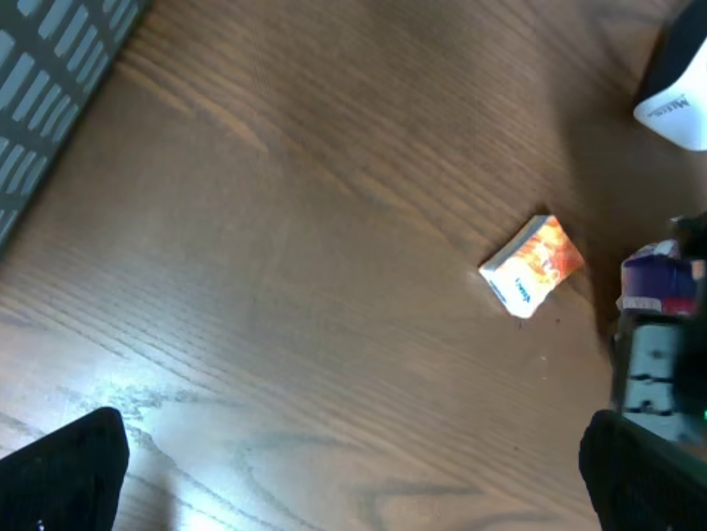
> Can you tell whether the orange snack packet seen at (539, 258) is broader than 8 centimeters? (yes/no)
No
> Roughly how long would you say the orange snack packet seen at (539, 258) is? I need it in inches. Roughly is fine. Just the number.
3
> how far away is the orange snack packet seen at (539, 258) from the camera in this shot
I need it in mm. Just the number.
383
